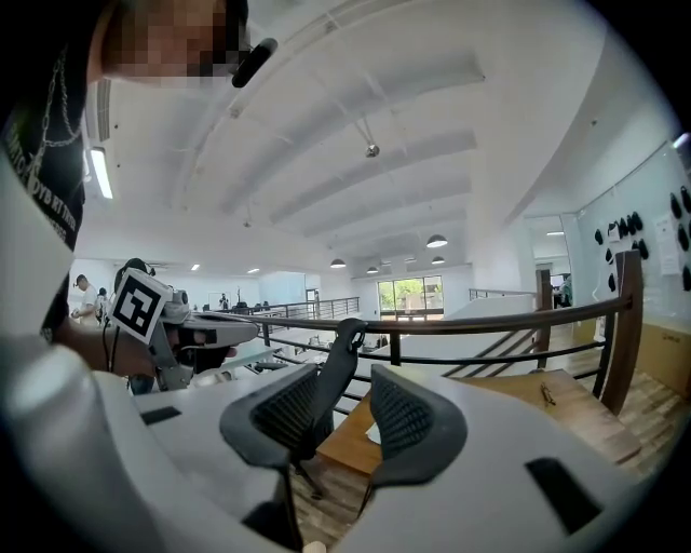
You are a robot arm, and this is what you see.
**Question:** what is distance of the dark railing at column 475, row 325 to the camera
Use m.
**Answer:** Maybe 0.679 meters.

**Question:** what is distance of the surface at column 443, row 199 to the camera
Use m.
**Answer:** Maybe 3.777 meters.

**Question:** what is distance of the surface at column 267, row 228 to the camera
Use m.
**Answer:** Maybe 4.958 meters.

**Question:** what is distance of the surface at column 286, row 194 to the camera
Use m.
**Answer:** Maybe 3.575 meters.

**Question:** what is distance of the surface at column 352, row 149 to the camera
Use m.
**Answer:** Maybe 2.464 meters.

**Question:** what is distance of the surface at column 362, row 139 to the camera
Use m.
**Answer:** Maybe 2.249 meters.

